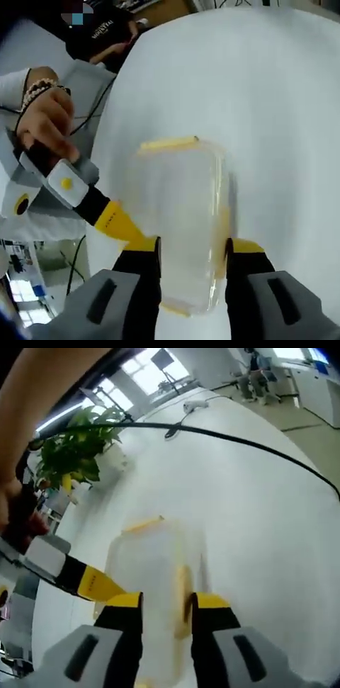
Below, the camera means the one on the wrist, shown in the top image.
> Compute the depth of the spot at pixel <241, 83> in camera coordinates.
around 18.8 cm
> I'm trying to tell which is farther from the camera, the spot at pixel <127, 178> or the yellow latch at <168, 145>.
the spot at pixel <127, 178>
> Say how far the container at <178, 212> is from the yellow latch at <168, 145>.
around 9.9 cm
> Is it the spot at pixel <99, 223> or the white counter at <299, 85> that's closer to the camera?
the spot at pixel <99, 223>
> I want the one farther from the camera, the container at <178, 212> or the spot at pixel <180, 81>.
the spot at pixel <180, 81>
